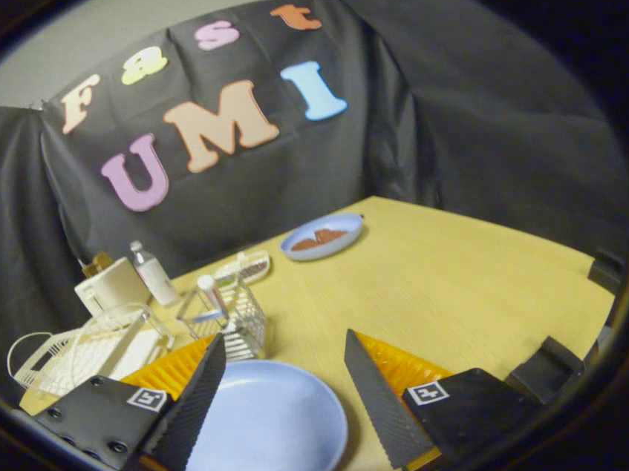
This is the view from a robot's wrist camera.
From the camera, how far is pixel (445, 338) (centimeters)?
20.3cm or so.
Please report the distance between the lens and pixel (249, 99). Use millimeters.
The camera is 742mm from pixel (249, 99).
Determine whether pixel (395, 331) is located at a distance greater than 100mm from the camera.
Yes
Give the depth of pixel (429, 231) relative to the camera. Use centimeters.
Looks like 46.5cm.
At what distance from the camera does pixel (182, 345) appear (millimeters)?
It's about 319mm away.
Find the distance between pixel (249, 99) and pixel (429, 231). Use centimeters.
Looks like 78.1cm.
